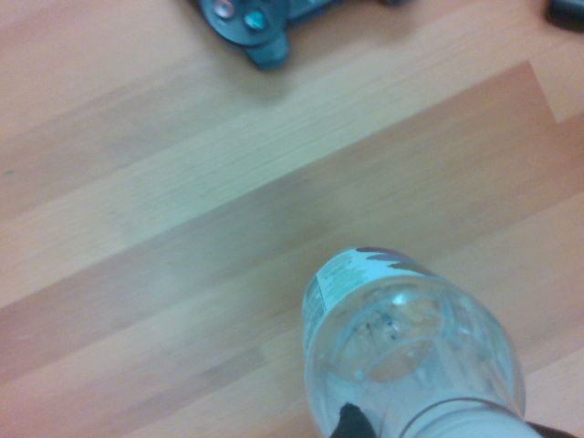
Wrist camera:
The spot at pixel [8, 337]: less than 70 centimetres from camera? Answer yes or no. Yes
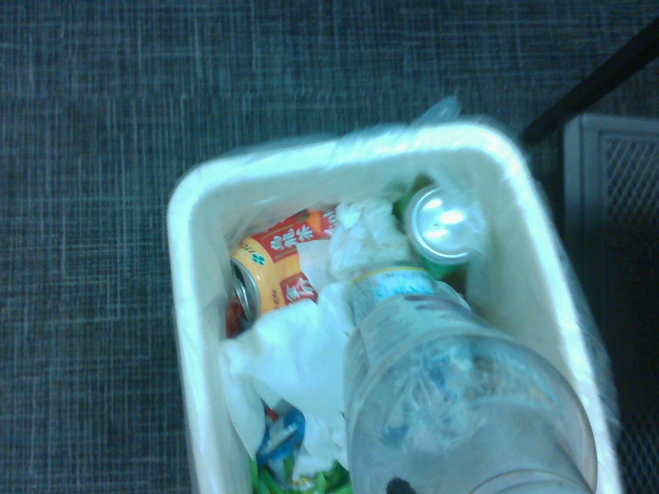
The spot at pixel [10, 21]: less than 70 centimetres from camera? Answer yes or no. Yes
